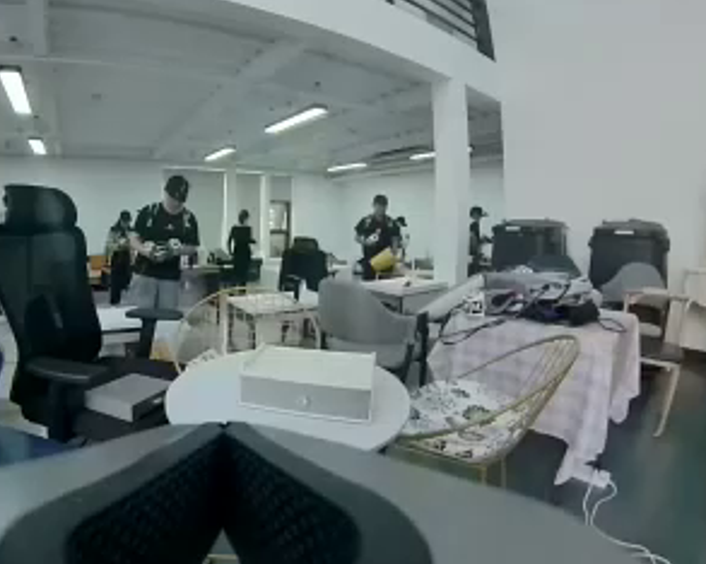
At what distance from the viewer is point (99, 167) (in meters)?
4.54

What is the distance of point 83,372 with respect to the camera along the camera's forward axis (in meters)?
0.72

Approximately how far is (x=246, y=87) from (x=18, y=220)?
323.2 cm

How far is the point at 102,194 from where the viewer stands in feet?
15.21

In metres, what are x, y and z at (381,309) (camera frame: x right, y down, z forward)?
(0.117, 0.111, 1.514)

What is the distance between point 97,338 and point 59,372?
22.48 inches

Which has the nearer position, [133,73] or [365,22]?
[365,22]

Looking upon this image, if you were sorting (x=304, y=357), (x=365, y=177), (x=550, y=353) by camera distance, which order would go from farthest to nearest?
(x=365, y=177)
(x=550, y=353)
(x=304, y=357)

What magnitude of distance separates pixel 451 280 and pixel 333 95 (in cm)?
261.6

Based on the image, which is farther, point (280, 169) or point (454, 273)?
point (280, 169)

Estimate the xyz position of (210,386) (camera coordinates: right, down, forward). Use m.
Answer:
(-0.291, 0.231, 0.723)

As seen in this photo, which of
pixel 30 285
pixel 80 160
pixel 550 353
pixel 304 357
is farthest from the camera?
pixel 80 160

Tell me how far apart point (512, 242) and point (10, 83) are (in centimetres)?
456.5

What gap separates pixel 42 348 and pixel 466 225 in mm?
3437

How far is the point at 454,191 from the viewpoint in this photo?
11.113ft

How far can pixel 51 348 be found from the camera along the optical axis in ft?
3.09

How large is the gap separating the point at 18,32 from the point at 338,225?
5377mm

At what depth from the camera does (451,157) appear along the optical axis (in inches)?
133.09

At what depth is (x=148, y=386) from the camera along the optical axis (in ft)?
3.24

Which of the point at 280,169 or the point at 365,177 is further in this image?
the point at 365,177

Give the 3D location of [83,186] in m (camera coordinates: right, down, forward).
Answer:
(-4.079, -1.465, 4.422)

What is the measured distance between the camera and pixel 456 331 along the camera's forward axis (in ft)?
5.08

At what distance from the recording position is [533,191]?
366.9 cm
